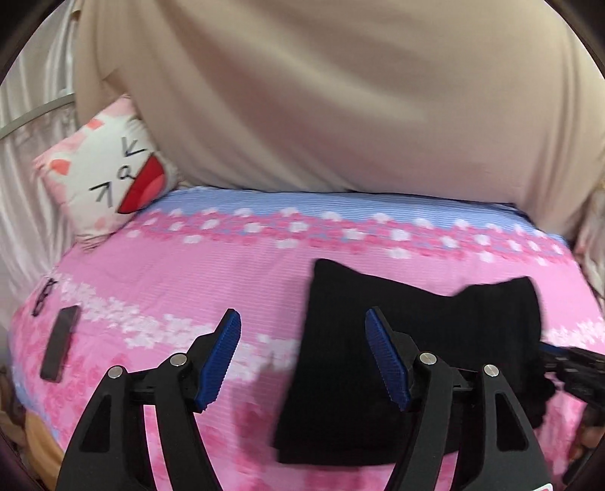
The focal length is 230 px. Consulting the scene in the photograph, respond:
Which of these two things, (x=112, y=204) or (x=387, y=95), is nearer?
(x=387, y=95)

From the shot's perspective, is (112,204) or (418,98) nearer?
(418,98)

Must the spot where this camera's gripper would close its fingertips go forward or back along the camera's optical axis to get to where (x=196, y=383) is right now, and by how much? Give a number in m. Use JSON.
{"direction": "back", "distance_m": 0.065}

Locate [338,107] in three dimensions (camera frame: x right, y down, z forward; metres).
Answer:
(0.058, -0.245, 0.336)

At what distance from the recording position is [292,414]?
0.604 ft

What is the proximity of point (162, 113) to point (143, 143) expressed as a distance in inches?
4.14

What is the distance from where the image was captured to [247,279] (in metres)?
0.34

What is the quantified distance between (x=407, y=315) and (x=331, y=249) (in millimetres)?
176

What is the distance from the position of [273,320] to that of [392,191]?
0.38m

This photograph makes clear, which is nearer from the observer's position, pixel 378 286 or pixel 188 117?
pixel 378 286

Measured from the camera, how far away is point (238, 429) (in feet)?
0.57

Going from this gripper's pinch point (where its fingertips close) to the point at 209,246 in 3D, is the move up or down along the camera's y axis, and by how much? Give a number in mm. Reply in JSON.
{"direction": "up", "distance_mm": 47}

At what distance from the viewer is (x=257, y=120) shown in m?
0.41

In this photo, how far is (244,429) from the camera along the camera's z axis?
0.573 ft

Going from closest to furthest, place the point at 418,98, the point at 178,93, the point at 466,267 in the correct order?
the point at 418,98
the point at 466,267
the point at 178,93

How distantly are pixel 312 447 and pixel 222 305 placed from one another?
0.22 meters

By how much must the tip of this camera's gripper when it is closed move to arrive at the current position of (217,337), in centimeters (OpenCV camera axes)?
(-3.6, 0.1, -4.0)

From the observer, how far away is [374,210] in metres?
0.48

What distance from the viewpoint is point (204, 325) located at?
277 millimetres

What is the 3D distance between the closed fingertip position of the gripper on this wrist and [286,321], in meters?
0.16

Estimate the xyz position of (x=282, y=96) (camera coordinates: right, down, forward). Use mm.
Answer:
(-37, -275, 344)

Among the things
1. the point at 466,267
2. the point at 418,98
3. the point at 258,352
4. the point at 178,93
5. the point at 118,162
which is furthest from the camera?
the point at 118,162

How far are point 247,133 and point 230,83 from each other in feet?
0.40

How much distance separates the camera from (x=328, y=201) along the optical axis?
0.52 m

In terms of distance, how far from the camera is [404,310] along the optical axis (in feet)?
0.85

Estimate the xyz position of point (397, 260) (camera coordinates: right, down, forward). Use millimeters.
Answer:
(152, 12, 361)

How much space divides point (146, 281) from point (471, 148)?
0.64 m
